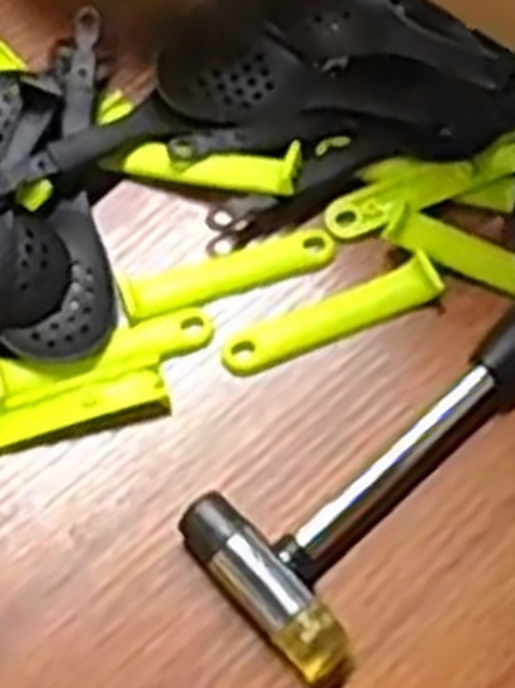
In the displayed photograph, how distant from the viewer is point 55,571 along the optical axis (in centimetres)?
41.9

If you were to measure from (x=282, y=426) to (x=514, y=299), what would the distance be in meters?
0.091

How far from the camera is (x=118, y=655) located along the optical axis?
0.413m

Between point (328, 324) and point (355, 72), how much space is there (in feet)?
0.309

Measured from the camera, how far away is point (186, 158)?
18.31 inches

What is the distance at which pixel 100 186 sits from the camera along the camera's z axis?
0.475m

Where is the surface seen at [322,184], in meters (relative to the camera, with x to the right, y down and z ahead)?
(0.023, -0.057, 0.473)

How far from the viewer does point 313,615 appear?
0.405 m

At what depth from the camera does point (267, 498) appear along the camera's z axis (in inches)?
17.07

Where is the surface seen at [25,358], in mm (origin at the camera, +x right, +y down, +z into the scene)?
(-77, 5, 438)

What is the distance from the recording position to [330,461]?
0.443m

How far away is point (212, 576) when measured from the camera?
0.420 metres

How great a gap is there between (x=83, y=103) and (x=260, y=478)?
0.480 feet

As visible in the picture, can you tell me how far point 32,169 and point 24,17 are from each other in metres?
0.084

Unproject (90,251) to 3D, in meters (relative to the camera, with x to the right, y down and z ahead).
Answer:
(-0.058, -0.032, 0.459)

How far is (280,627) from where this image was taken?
1.330 feet

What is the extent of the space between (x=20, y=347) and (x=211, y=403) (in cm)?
6.6
